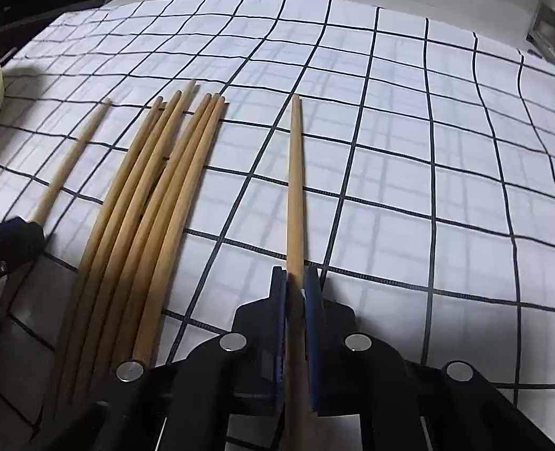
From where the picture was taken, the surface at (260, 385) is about 6.9 centimetres away.
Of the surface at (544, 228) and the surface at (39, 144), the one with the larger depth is the surface at (39, 144).
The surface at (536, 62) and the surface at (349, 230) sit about 25.5 centimetres from each other.
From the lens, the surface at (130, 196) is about 15.4 centimetres away.
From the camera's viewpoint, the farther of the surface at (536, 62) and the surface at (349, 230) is the surface at (536, 62).
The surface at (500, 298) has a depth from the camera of 12.1 centimetres.
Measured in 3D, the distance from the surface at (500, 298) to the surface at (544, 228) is 6.0 centimetres.
